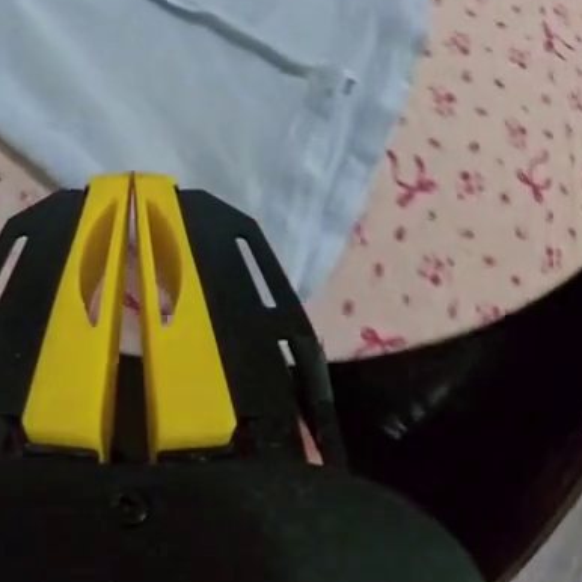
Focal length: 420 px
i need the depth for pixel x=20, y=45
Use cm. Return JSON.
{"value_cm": 15.8}
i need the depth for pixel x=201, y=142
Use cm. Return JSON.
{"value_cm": 18.3}
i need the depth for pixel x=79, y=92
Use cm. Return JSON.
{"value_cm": 16.8}
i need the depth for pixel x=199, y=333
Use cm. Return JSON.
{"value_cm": 7.7}
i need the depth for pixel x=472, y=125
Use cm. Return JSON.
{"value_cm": 21.9}
